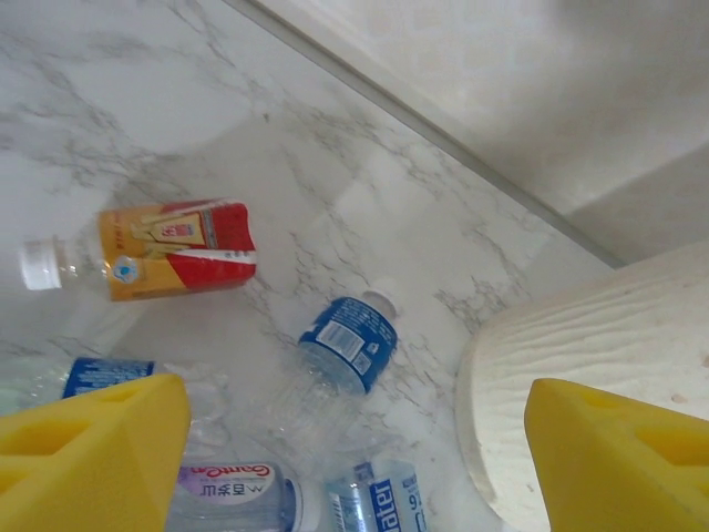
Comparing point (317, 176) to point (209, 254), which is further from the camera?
point (317, 176)

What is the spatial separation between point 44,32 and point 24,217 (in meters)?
0.149

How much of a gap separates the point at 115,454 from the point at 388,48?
0.457m

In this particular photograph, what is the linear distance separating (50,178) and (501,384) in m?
0.367

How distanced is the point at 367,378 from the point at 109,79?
301 millimetres

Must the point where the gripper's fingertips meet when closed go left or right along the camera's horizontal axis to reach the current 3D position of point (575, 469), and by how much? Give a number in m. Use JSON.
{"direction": "right", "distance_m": 0.038}

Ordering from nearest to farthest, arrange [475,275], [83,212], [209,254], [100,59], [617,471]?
[617,471], [209,254], [83,212], [100,59], [475,275]

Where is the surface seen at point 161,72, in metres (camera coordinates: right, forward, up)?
(-0.159, 0.357, 0.159)

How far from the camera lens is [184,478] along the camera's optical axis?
9.55 inches

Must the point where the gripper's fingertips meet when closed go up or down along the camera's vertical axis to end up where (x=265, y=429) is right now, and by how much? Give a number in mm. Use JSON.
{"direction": "down", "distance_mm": 83}

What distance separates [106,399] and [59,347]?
0.239 metres

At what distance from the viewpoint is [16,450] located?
67 millimetres

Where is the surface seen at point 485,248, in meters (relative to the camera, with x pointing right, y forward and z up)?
(0.145, 0.475, 0.017)

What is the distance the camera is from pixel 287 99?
0.408 meters

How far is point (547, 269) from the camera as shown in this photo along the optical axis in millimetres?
514

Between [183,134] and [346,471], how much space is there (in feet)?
0.937

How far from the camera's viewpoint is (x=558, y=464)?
82 mm

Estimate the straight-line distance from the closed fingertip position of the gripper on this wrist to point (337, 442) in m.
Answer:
0.263

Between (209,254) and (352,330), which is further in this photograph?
(352,330)

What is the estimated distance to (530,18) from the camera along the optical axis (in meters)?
0.373

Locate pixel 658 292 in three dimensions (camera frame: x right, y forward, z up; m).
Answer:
(0.188, 0.264, -0.017)

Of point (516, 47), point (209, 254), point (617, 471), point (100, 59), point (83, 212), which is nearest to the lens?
point (617, 471)

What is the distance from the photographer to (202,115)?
36.3cm

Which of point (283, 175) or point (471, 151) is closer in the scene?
point (283, 175)

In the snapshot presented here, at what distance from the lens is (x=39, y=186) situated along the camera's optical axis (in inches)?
11.44

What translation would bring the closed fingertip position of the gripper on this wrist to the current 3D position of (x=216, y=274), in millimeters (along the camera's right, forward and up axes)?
(-89, 185, 23)

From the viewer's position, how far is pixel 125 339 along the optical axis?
0.947 ft
